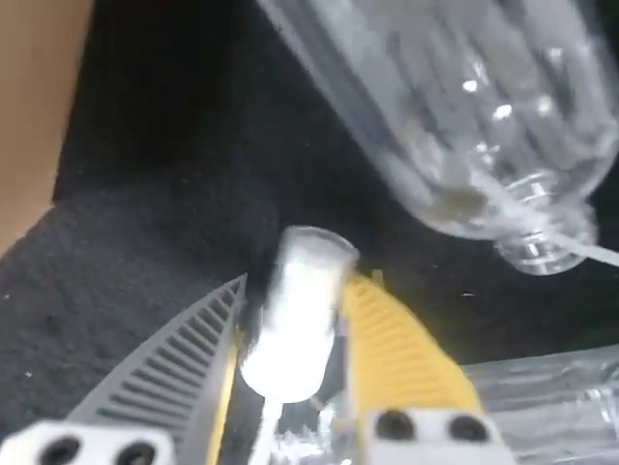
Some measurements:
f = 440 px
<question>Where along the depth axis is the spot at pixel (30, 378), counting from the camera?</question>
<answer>15.2 cm</answer>
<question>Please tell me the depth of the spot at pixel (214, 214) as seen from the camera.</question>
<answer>12.3 cm</answer>
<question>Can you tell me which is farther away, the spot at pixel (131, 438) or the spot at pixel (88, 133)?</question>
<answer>the spot at pixel (88, 133)</answer>
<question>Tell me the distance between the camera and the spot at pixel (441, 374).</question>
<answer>8.9 cm</answer>
